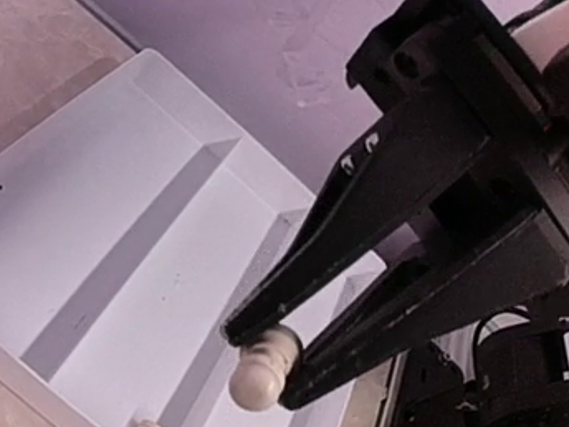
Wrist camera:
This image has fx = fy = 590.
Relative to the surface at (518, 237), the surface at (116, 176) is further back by 264 mm.
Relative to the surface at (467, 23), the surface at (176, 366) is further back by 207 mm.
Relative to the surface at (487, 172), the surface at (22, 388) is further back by 123 mm.
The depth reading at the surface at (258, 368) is 126 mm.
